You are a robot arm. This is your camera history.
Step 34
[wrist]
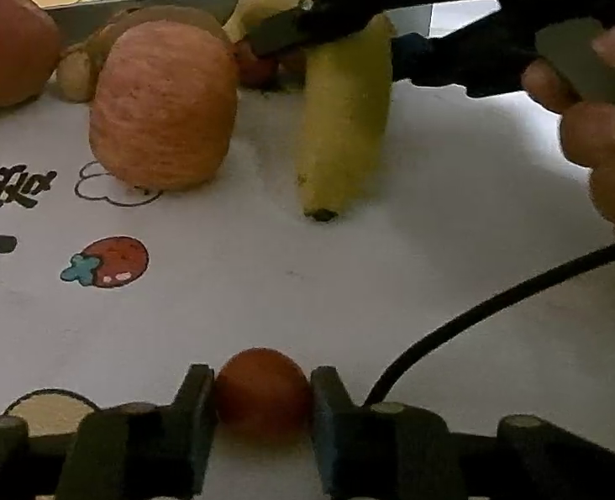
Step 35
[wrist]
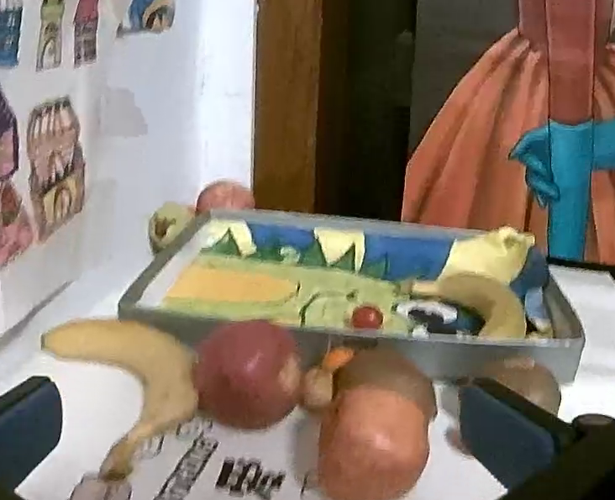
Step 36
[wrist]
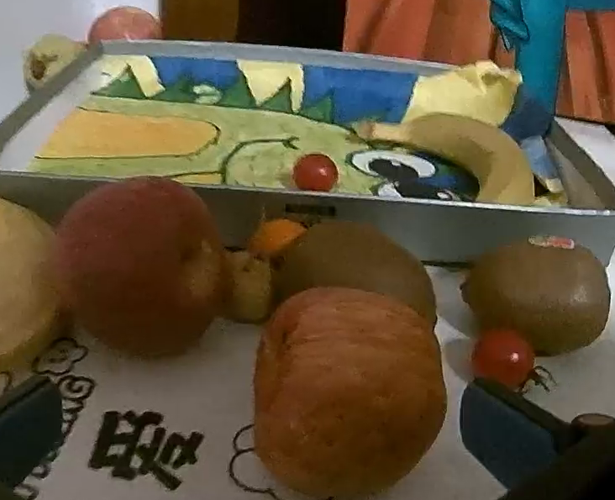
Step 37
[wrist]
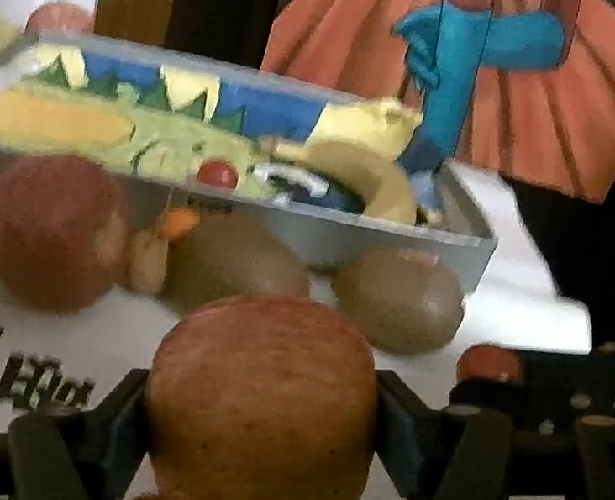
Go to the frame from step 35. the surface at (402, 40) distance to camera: 0.881 m
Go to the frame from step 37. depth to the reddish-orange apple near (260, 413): 0.119 m
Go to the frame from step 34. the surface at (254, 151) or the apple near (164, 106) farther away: the surface at (254, 151)
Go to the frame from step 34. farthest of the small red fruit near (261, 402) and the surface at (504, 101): the surface at (504, 101)
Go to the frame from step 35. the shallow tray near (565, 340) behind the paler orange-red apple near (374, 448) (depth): 0.160 m
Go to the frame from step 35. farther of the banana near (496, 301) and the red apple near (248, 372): the banana
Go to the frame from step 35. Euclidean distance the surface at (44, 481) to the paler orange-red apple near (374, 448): 0.185 m
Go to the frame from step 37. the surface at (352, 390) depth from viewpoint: 0.128 m
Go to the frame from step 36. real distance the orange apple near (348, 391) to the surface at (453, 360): 0.104 m
